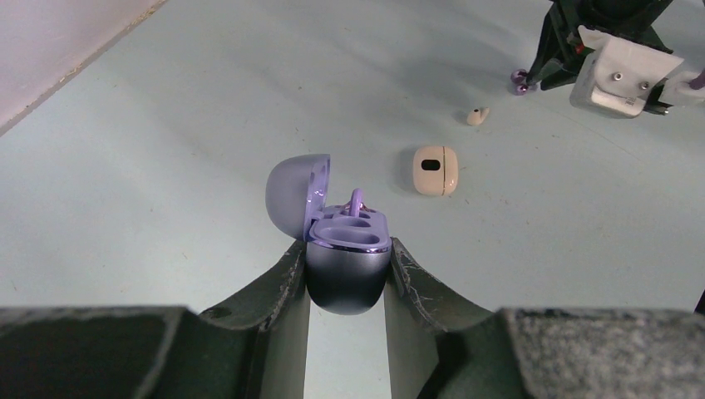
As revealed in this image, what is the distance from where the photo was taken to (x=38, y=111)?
43.8 centimetres

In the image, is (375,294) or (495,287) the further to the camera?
(495,287)

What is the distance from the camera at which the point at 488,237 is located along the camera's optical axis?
0.355 meters

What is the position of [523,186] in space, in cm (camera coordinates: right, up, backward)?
(17.5, 1.4, -37.1)

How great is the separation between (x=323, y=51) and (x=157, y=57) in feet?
0.711

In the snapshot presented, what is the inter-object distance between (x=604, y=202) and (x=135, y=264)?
19.00 inches

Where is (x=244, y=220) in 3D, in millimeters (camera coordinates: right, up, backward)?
(-115, -22, -374)

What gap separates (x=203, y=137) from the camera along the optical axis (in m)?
0.412

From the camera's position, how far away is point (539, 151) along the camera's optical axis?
38.4 centimetres

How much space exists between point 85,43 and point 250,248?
368 millimetres

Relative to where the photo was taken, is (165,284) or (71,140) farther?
(71,140)

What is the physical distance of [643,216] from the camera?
0.353 meters

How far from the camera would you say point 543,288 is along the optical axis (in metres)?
0.335

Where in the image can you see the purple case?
(349, 287)

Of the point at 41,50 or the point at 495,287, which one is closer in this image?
the point at 495,287

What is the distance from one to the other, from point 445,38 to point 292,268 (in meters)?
0.428

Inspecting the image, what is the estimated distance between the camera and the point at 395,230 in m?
0.361

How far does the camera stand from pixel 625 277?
334mm
